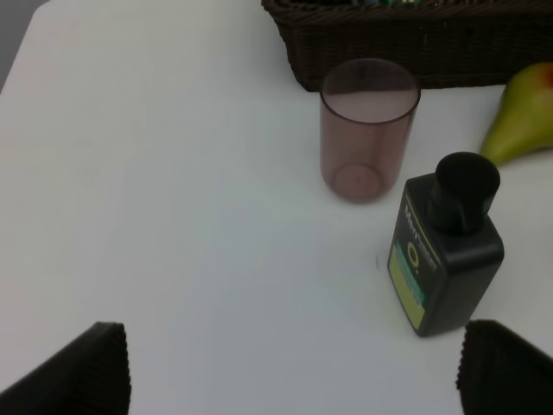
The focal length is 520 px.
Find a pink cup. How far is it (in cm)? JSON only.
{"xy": [367, 130], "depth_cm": 33.7}
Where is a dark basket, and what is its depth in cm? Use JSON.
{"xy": [415, 44], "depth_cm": 42.7}
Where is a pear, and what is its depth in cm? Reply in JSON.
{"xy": [523, 117], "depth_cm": 39.9}
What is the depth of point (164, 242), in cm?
39.3
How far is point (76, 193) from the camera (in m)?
0.416
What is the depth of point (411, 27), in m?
0.410
